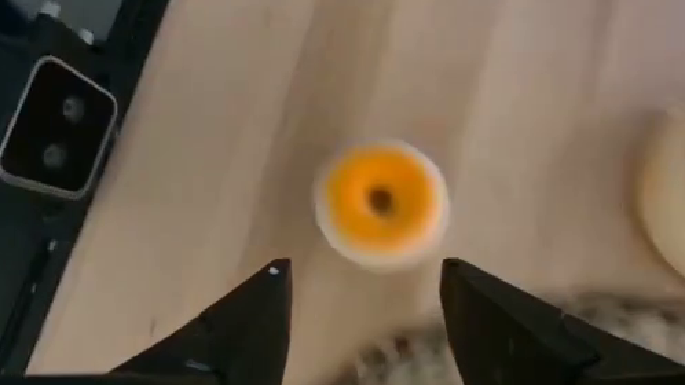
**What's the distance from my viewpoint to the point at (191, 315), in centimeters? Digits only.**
16.8

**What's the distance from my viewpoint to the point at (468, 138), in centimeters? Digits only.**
18.3

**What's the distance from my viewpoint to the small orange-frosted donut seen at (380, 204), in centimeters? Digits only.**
15.9

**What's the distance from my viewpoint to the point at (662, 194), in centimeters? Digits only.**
15.5

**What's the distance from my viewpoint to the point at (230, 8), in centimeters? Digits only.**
19.2

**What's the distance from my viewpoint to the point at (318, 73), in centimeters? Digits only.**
18.7

